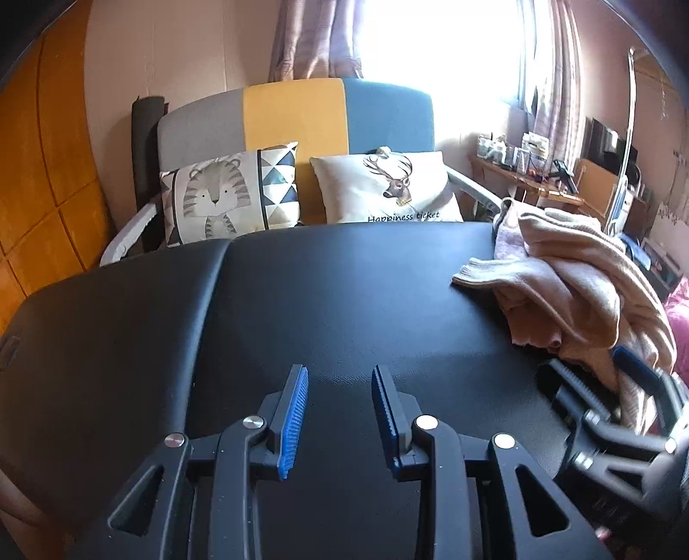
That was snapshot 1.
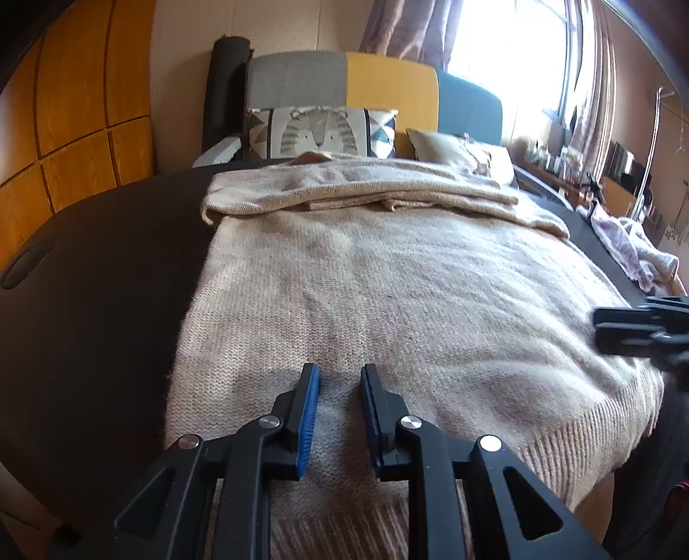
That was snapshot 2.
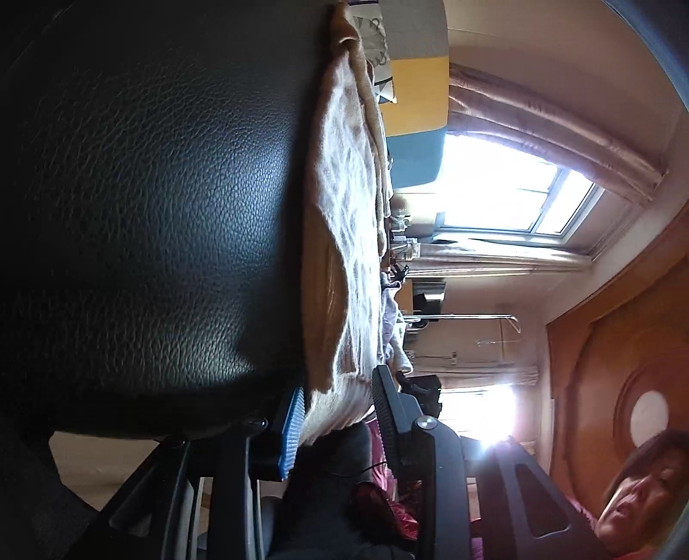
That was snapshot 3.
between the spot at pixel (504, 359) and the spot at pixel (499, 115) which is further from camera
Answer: the spot at pixel (504, 359)
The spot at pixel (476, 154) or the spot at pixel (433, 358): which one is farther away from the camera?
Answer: the spot at pixel (433, 358)
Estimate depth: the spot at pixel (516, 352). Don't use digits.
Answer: three hundred eight centimetres
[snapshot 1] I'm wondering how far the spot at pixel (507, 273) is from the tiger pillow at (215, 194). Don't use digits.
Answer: eighty-five centimetres
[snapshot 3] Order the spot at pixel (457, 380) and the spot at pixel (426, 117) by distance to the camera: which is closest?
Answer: the spot at pixel (426, 117)
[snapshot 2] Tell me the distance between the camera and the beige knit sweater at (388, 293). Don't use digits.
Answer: sixteen centimetres
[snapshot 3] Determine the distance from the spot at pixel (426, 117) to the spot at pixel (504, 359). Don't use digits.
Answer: three hundred thirty-seven centimetres
